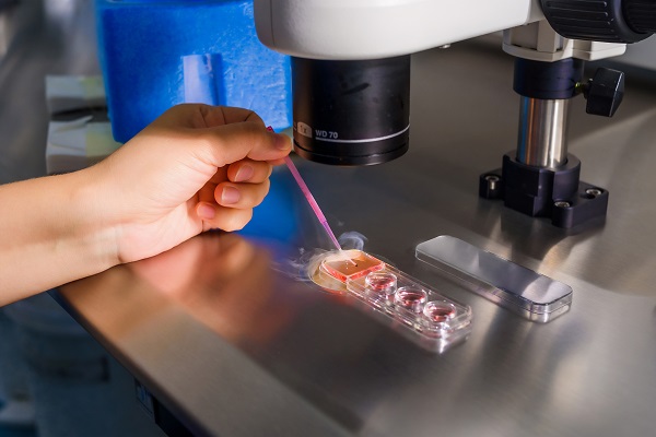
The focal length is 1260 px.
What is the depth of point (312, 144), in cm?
66.5
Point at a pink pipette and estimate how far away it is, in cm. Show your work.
Pixel: (309, 198)
Edge pixels: (268, 126), (340, 249)
Apparent size = sqrt((340 - 268)**2 + (249 - 126)**2) = 143 px
Physical size ~ 8.6 cm
Depth = focal length * physical size / apparent size = 1260 * 8.6 / 143 = 75.8 cm
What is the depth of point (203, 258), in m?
0.74
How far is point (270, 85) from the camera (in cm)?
90.4
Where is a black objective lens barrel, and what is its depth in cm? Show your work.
Pixel: (351, 109)
Edge pixels: (294, 111), (409, 107)
Apparent size = sqrt((409 - 294)**2 + (111 - 107)**2) = 115 px
Physical size ~ 6.0 cm
Depth = focal length * physical size / apparent size = 1260 * 6.0 / 115 = 65.7 cm
